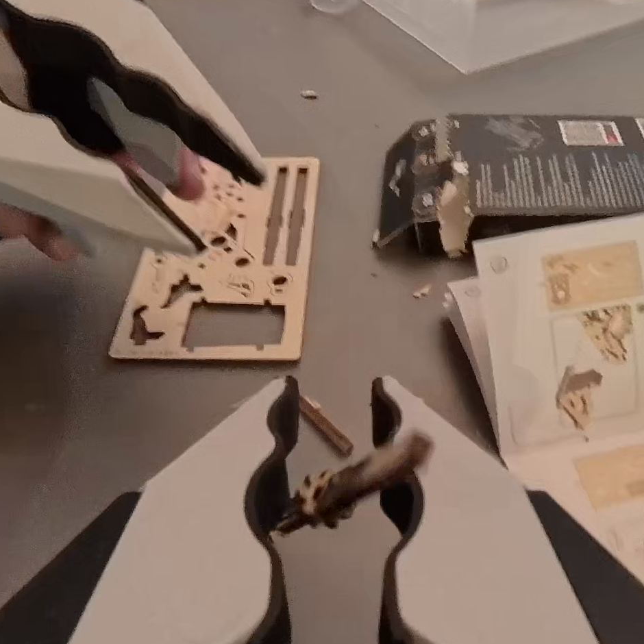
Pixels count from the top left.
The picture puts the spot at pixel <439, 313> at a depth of 0.281 m.
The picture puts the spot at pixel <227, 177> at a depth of 0.364 m.
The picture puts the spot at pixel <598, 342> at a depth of 0.223 m.
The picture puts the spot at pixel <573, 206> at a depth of 0.289 m.
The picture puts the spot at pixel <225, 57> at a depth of 0.482 m.
